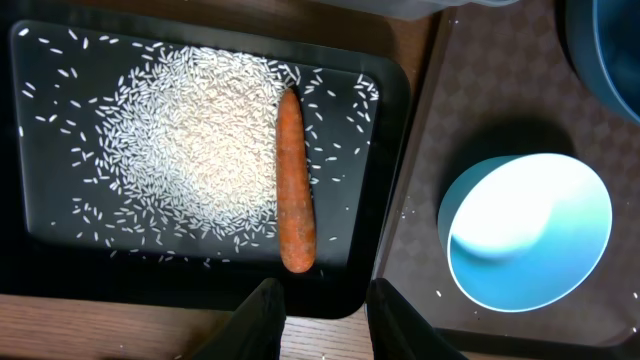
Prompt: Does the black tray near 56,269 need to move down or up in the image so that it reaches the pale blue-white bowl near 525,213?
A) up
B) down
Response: A

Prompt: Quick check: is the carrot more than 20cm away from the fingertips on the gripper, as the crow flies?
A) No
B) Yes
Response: A

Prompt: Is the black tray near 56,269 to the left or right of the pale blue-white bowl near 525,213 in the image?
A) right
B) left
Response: B

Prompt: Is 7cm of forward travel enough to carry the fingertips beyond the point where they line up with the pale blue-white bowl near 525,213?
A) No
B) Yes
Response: A

